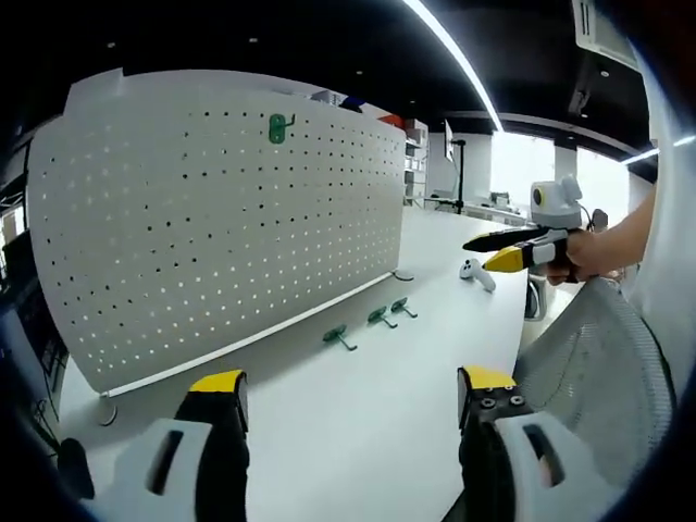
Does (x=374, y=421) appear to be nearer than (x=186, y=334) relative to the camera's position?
Yes

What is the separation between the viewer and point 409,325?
15.45 inches

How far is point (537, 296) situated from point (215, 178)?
4.068ft

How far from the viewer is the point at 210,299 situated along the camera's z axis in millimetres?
267

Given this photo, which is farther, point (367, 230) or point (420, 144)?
point (420, 144)

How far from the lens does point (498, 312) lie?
16.38 inches

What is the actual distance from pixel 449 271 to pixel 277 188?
524 mm

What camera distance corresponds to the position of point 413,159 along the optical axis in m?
4.129

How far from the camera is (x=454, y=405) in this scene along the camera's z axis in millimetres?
225

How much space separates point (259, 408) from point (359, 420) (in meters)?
0.118

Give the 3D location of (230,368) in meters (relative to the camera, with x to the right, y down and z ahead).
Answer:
(-0.175, 0.147, 0.275)

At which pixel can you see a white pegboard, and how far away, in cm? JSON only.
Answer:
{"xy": [218, 207], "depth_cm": 24.6}

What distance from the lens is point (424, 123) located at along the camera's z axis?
4385 millimetres

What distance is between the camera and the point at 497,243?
0.966ft

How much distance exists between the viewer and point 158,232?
0.194 meters

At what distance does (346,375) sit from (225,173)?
1.000 ft

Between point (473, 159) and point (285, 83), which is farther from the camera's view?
point (473, 159)

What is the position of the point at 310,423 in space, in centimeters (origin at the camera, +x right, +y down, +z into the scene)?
(-4.5, 17.5, 20.9)
